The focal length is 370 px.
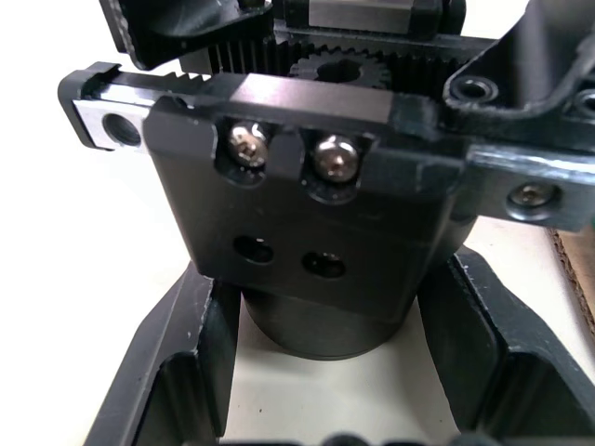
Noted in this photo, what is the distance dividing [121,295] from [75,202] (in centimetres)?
4.8

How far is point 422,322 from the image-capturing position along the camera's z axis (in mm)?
89

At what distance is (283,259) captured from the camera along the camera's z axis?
0.179ft

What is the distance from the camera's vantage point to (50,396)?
8.4cm

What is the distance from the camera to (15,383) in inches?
3.41

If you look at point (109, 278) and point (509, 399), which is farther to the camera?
point (109, 278)

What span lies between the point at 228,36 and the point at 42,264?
0.305 ft

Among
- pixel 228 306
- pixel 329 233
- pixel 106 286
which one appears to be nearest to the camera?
pixel 329 233

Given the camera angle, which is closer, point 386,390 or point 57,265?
point 386,390

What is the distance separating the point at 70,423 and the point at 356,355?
0.218ft

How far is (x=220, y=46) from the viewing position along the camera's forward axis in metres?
0.064

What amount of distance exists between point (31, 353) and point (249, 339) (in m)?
0.056

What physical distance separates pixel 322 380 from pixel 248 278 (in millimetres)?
42

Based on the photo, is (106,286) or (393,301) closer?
(393,301)

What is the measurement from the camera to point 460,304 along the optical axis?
6.6cm

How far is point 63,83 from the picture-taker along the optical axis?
0.201 ft

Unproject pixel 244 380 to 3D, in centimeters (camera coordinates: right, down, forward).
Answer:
(-1.2, 3.8, 8.6)

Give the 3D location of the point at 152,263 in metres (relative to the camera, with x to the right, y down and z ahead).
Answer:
(-0.043, 0.013, 0.108)

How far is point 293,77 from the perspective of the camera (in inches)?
2.27

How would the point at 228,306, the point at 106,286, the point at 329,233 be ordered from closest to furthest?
1. the point at 329,233
2. the point at 228,306
3. the point at 106,286

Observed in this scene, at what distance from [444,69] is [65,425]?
10.6cm

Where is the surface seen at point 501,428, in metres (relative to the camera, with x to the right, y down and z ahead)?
(0.035, 0.036, 0.062)

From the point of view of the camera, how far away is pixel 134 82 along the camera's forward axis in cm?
6.1
